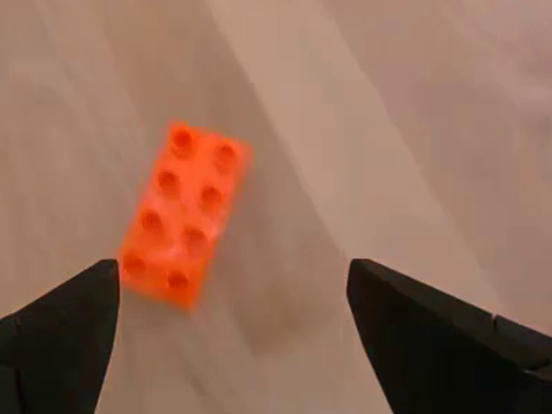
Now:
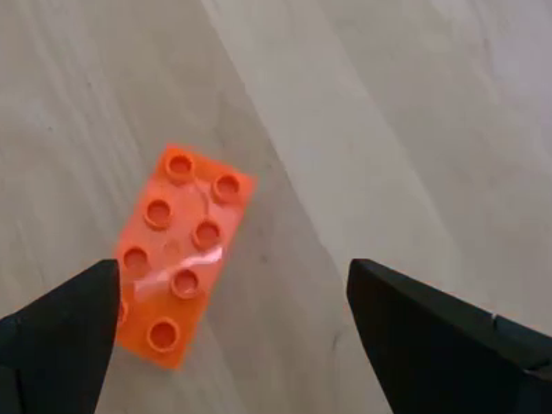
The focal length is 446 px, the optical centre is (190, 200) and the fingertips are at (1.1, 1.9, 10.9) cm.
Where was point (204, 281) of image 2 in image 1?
[210, 237]
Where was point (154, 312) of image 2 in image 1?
[169, 265]
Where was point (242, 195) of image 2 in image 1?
[239, 162]
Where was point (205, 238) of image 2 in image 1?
[209, 202]
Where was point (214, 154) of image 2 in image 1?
[212, 128]
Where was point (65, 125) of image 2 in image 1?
[76, 90]
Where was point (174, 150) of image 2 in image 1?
[177, 128]
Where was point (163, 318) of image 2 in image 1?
[176, 269]
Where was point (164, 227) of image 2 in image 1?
[173, 195]
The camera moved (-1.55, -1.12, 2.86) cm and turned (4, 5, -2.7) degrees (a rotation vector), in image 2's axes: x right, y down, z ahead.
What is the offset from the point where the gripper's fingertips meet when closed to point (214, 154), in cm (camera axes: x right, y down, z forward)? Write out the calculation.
In image 1: (212, 128)
Lens distortion: small
Without the rotation = (212, 128) rotated by (-4, -5, 2.7) degrees = (176, 160)
Disparity in x = 176 − 214 = -38 px
Pixels from centre = 176 − 190 = -14 px
Depth = (focal length × move right − pixels from centre × move ahead) / disparity = (446 × (-1.55) − (-14) × 2.86) / (-38) = (-691.3 − (-40.04)) / (-38) = -651.26 / (-38) = 17.1 cm
Right of the camera = (x − centre x) × depth / focal length = (214 − 190) × 17.1 / 446 = 0.9 cm
Down from the camera = (y − centre y) × depth / focal length = (154 − 200) × 17.1 / 446 = -1.8 cm
From the fingertips = (right, down, depth) − fingertips = (0.9, -1.8, 17.1) − (1.1, 1.9, 10.9) = (-0.2, -3.7, 6.2) cm
If I closed now, would that point be between the fingertips? no
